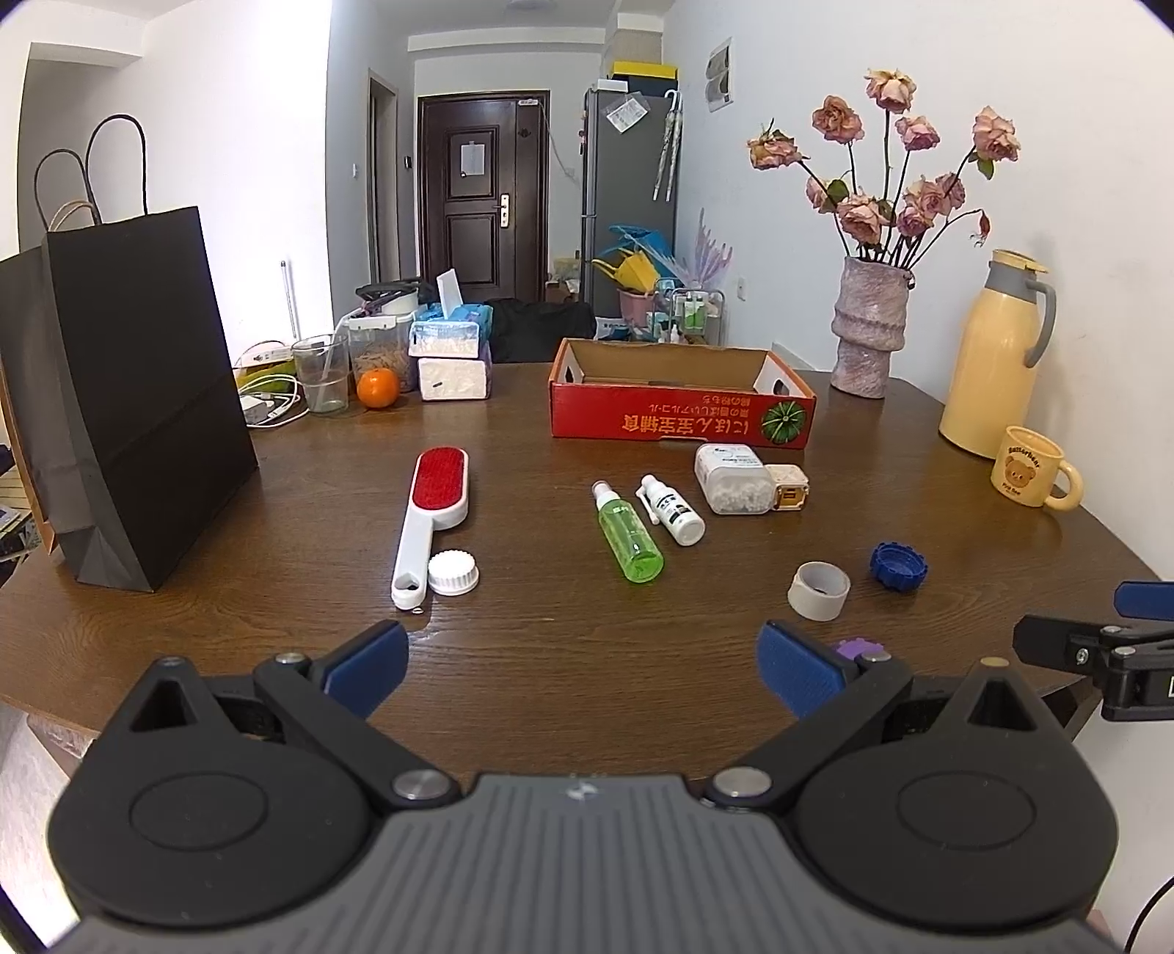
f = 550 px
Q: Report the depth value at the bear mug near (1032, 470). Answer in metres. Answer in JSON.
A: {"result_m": 0.529}
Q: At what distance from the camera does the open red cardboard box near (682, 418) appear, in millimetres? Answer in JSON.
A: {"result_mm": 650}
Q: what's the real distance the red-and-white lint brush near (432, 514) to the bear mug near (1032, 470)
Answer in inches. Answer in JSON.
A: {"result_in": 28.0}
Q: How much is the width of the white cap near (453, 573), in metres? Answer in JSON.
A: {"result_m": 0.041}
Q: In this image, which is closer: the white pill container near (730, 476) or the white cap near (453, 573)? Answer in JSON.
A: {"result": "white cap"}
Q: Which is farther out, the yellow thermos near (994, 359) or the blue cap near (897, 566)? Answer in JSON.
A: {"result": "yellow thermos"}
